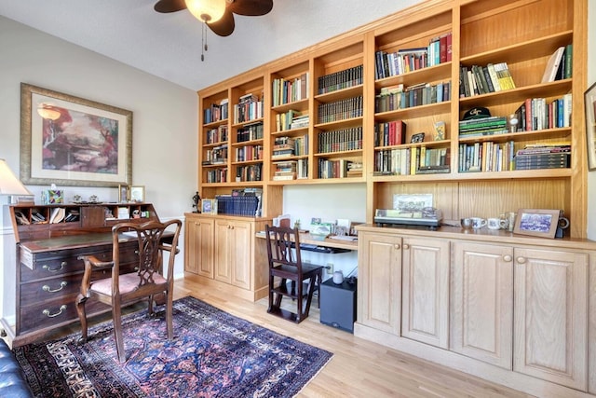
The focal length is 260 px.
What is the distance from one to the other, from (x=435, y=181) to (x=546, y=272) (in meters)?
1.00

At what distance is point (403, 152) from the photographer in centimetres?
232

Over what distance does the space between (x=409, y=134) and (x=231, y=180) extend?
89.3 inches

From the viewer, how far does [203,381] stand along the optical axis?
5.40ft

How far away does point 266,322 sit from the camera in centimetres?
242

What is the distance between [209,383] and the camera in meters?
1.63

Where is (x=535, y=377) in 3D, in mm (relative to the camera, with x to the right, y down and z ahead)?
(1446, 1085, 1565)

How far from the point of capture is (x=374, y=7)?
2148 mm

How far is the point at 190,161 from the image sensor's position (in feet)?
12.7

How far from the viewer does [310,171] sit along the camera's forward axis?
2.76 meters

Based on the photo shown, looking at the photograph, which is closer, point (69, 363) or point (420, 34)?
point (69, 363)

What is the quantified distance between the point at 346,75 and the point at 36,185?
3225 mm

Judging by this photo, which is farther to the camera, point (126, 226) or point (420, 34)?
point (420, 34)

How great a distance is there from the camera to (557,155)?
5.65 ft

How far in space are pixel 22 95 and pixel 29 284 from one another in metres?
1.74

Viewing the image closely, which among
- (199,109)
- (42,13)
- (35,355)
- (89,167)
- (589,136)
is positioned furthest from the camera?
(199,109)

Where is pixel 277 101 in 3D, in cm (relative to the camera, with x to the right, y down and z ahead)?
(-24, -116, 304)

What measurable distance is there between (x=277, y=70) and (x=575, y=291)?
314cm

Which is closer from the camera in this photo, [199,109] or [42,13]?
[42,13]

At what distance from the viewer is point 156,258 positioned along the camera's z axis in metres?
2.06

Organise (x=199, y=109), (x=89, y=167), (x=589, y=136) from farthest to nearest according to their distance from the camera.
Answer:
(x=199, y=109)
(x=89, y=167)
(x=589, y=136)

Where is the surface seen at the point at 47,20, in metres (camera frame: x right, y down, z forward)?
(-2.28, -1.62, 2.34)

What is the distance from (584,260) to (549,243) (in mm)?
168
